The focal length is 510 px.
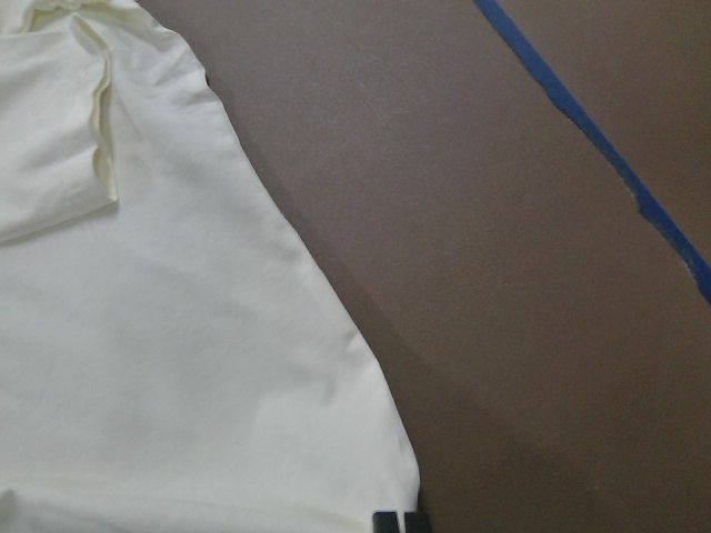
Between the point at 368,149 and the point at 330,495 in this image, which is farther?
the point at 368,149

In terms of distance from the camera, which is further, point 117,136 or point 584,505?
point 117,136

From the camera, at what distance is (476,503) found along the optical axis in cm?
20.8

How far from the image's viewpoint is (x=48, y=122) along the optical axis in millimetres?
270

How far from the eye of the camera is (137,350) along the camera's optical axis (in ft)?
0.784

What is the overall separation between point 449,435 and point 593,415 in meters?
0.060

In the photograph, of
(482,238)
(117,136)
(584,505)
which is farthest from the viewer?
(117,136)

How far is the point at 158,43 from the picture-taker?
0.284 meters

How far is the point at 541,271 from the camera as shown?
231 millimetres

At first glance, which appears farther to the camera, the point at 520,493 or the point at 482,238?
the point at 482,238

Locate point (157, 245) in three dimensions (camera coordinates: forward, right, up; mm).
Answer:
(252, -98, 9)

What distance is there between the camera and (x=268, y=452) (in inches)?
8.60

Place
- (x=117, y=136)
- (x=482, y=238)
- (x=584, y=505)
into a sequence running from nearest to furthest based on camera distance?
(x=584, y=505) < (x=482, y=238) < (x=117, y=136)

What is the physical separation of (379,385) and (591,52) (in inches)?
7.72

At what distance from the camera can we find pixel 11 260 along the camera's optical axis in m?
0.257

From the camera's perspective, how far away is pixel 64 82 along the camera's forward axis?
28.0 cm

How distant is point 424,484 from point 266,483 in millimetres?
66

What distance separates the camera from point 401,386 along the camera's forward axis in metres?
0.224

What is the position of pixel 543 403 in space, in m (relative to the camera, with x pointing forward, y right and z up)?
(0.216, 0.079, -0.058)

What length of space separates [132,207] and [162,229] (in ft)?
0.071

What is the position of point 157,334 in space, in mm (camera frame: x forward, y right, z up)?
(240, -93, -33)

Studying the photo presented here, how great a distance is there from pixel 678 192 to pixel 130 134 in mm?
270

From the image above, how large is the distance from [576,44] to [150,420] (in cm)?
27.4
